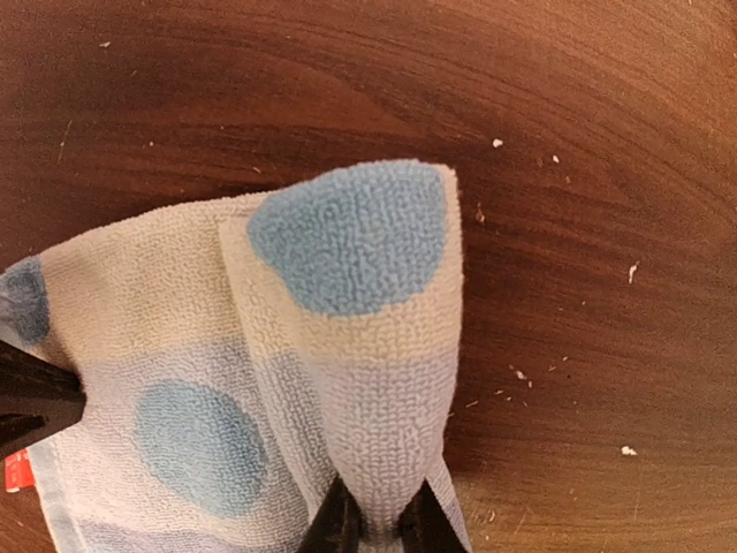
**Question:** Give the along-axis distance from the fingertip plane to the towel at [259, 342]. In cm, please.
**Answer:** 1.5 centimetres.

**Question:** The towel — how much sideways and how much up or down to line up, in cm?
**Answer:** 3.0 centimetres left, then 3.4 centimetres up.

